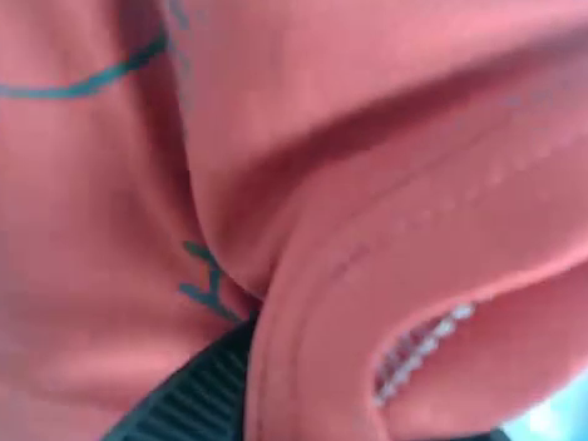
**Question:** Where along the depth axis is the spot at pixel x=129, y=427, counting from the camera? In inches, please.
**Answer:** 4

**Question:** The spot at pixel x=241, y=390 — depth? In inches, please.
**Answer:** 4

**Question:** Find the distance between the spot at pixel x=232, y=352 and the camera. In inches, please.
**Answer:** 4

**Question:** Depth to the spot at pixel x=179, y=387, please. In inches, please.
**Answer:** 4

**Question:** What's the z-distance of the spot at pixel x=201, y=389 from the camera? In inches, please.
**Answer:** 4

